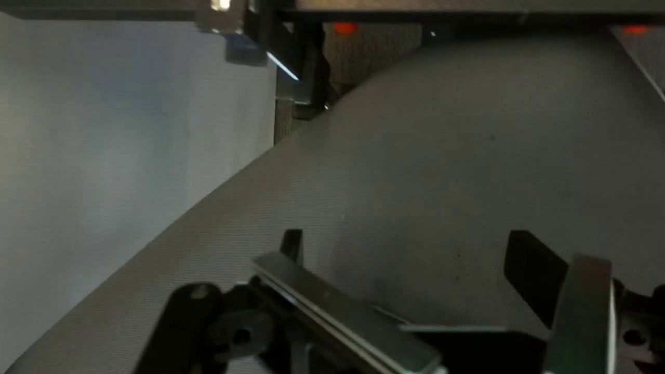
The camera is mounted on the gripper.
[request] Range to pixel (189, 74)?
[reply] 665 millimeters
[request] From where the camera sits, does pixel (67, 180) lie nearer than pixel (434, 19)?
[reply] no
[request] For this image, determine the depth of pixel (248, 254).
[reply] 226 millimeters
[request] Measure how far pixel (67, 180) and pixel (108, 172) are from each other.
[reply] 63 millimeters
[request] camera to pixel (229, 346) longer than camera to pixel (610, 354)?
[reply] yes
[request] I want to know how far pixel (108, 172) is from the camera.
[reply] 504 millimeters
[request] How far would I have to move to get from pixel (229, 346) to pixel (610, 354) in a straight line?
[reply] 91 millimeters
